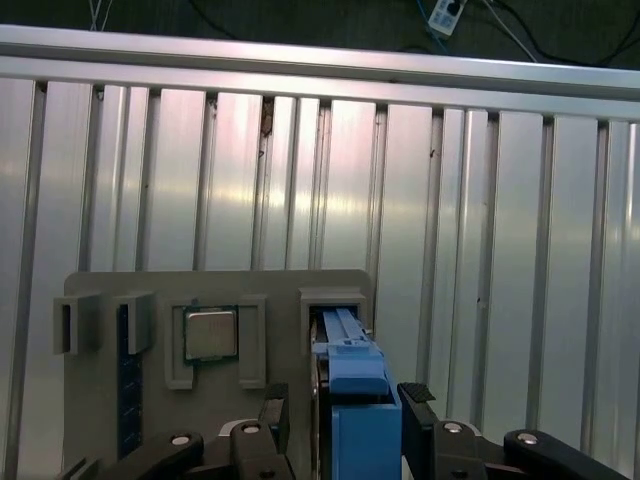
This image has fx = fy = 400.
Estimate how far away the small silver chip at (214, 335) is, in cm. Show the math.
Physical size: about 3.2 cm
Opposite edges: (185, 335), (236, 335)
Size in the image = 236 - 185 = 51 px
Depth = focal length * physical size / size in the image = 400 * 3.2 / 51 = 25.1 cm
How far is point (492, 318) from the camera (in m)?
0.28
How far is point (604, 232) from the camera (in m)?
0.28
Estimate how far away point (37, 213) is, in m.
0.27
